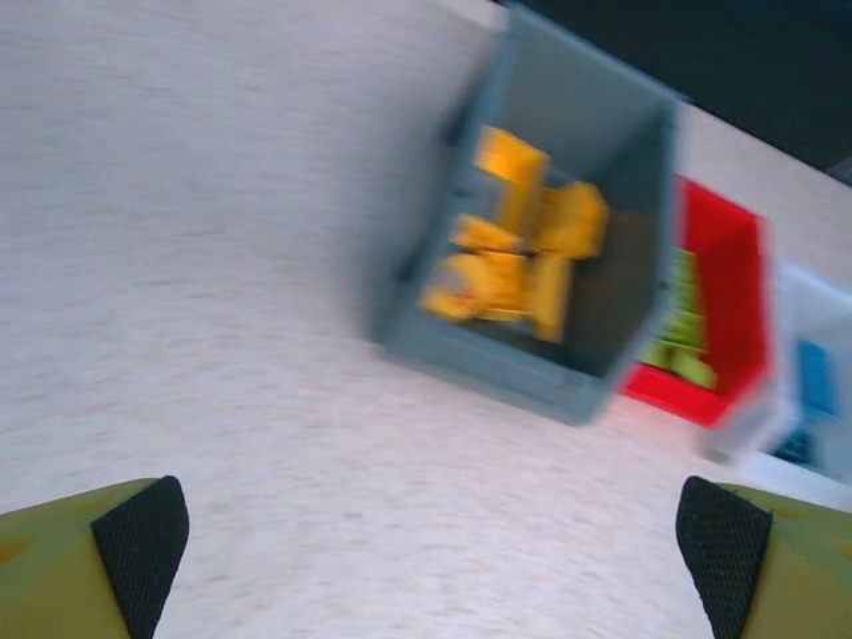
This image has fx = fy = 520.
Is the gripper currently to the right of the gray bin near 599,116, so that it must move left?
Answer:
No.
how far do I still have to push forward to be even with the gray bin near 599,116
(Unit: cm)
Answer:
Approximately 37.3 centimetres.
